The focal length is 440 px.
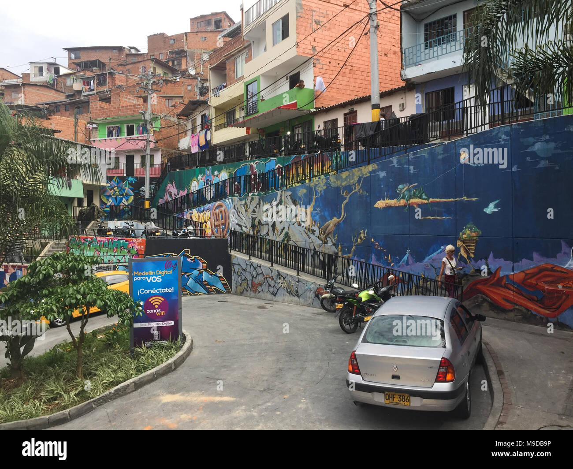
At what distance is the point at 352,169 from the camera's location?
15734 mm

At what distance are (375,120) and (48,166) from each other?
1097 cm

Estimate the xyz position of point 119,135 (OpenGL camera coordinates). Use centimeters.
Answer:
(-1736, 1030, -4575)

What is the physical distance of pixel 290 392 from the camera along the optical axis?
288 inches

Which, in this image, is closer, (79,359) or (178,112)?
(79,359)

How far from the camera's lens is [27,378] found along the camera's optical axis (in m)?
8.61

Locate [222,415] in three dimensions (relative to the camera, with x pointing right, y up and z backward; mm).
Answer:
(-946, -2664, -6488)

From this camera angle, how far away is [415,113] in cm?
2070

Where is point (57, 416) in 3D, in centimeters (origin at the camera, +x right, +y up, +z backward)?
(-364, -288, -697)

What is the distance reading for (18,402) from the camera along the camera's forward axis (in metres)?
7.34

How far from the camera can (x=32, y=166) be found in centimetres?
902

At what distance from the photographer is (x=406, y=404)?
5.58m

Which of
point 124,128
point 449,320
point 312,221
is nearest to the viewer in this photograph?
point 449,320

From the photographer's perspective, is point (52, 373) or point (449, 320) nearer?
point (449, 320)

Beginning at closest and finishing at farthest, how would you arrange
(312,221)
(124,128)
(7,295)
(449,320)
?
(449,320)
(7,295)
(312,221)
(124,128)

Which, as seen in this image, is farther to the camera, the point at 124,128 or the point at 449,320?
the point at 124,128

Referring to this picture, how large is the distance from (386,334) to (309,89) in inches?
906

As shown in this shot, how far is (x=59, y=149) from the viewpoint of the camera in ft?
31.3

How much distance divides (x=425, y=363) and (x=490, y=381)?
7.85ft

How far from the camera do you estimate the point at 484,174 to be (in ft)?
37.8

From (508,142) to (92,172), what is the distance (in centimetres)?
1017

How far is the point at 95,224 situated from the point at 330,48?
18875 millimetres

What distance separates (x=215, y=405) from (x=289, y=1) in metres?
26.9
